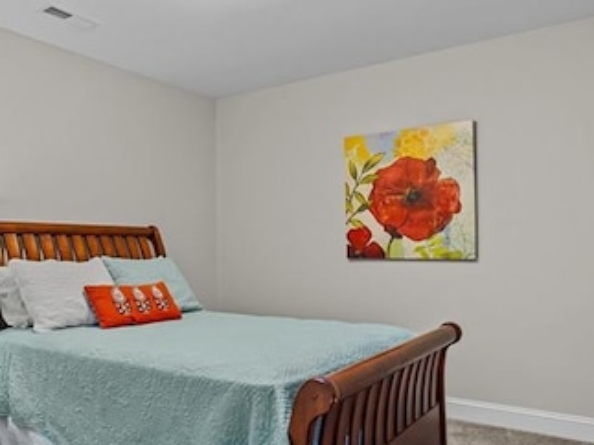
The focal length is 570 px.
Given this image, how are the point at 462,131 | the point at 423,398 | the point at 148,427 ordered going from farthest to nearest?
the point at 462,131
the point at 423,398
the point at 148,427

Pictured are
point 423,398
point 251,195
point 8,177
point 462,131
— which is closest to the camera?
point 423,398

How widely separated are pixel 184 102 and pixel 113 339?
2.73 m

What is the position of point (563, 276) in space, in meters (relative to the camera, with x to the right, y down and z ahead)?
(1.58, 0.33, 3.62)

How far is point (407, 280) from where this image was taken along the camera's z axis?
409cm

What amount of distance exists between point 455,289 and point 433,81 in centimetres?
142

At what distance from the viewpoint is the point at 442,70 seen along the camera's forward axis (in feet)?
13.1

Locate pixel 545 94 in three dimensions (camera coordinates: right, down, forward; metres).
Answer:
(1.48, -0.77, 3.69)

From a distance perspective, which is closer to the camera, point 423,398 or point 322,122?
point 423,398

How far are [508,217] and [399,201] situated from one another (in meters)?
0.70

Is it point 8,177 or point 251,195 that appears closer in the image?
point 8,177

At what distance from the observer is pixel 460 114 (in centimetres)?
394

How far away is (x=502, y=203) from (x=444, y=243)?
0.44 meters

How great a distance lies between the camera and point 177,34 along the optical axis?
352 cm

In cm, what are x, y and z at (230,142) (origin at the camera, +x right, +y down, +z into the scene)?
(-60, -70, 497)

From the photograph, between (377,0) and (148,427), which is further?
(377,0)

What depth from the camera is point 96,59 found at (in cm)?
390

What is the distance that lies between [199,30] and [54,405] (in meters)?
2.33

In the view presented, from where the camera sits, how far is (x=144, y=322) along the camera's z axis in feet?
10.0

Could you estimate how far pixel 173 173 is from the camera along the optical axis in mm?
4586

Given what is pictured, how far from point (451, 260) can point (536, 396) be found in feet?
3.19

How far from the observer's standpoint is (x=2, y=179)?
3248 millimetres

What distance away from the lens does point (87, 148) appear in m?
3.82
